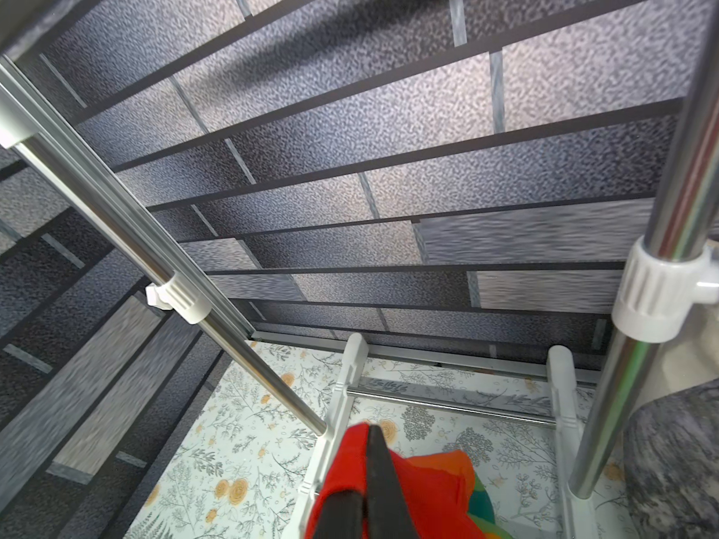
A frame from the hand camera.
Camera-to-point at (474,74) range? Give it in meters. That's 0.292 metres.
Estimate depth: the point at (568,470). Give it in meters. It's about 0.386 metres away.
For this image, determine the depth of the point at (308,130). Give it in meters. Close to 0.388 metres.
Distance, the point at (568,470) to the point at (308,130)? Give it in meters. Straight line: 0.527 metres.
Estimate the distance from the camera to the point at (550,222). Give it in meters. Looks like 0.367 metres.
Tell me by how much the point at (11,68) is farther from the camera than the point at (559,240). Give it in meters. Depth difference is 0.077 metres.
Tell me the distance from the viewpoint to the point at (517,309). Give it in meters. Roughly 0.481 metres.
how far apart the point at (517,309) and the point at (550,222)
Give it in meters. About 0.161 metres.
